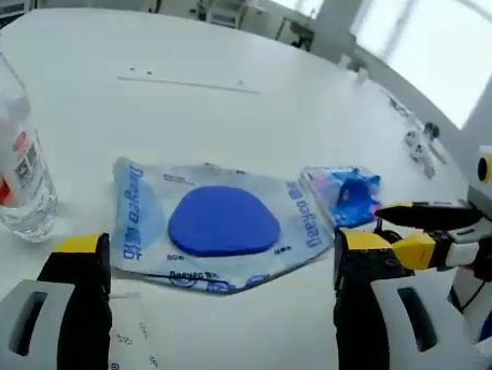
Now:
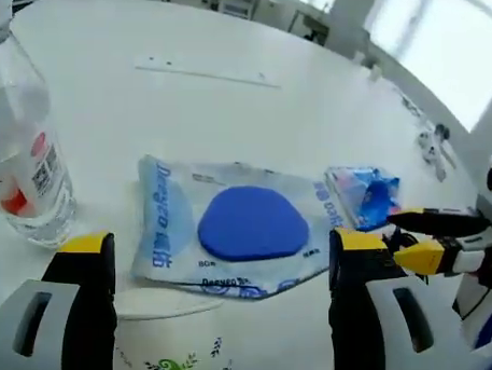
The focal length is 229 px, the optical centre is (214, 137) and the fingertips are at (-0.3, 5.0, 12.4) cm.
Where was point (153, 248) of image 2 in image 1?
[124, 241]
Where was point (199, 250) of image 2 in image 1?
[168, 245]
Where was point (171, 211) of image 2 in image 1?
[142, 209]
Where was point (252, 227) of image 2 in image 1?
[221, 224]
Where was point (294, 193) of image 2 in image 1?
[265, 192]
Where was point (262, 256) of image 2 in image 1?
[231, 252]
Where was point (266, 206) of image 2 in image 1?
[236, 205]
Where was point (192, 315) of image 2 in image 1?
[161, 306]
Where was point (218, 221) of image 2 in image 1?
[187, 218]
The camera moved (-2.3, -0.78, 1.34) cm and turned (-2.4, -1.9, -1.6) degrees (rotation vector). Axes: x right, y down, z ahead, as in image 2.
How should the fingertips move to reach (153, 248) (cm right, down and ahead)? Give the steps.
Match in image 1: (124, 241)
Lens distortion: too large to triangulate
Depth by eye ≈ 14.8 cm
Right of the camera ≈ -4.5 cm
Down from the camera ≈ 8.0 cm
From the fingertips = (right, down, depth) − fingertips = (-4.5, 8.0, 14.8) − (-0.3, 5.0, 12.4) = (-4.2, 3.0, 2.4) cm
Between the fingers? no
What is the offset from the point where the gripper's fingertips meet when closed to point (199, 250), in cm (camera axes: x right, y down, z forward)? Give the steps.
Match in image 1: (168, 245)
Lens distortion: too large to triangulate
Depth by eye ≈ 16.5 cm
Right of the camera ≈ -1.2 cm
Down from the camera ≈ 8.9 cm
From the fingertips = (right, down, depth) − fingertips = (-1.2, 8.9, 16.5) − (-0.3, 5.0, 12.4) = (-0.9, 3.9, 4.1) cm
Between the fingers? no
